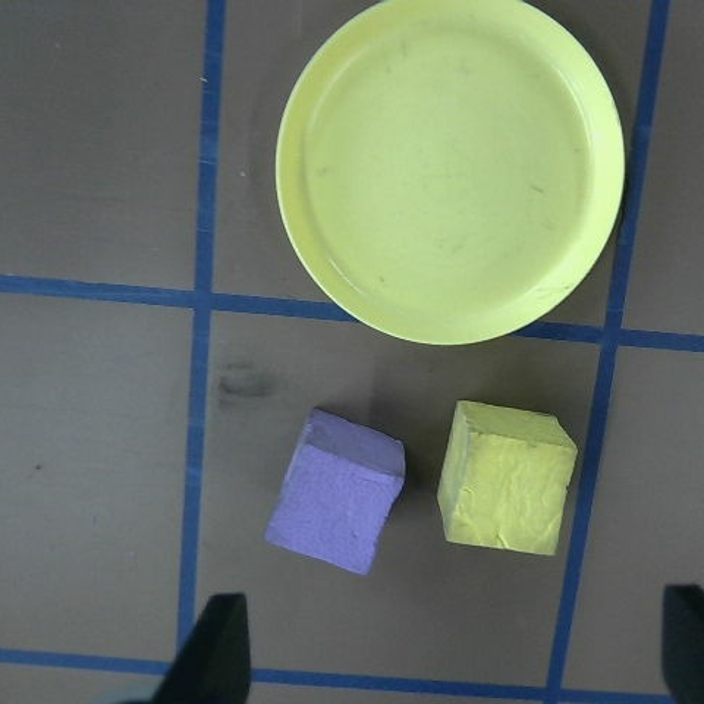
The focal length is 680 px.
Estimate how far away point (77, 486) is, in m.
0.408
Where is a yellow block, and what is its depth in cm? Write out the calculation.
Position in the image: (506, 477)
Endpoints: (494, 547), (518, 410)
Size in the image = sqrt((518 - 494)^2 + (547 - 410)^2) = 139 px
Actual size: about 7.8 cm
Depth = focal length * actual size / size in the image = 680 * 7.8 / 139 = 38.2 cm
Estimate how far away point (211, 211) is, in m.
0.380
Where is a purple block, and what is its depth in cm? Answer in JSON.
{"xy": [336, 489], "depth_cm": 34.7}
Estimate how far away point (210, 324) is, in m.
0.391
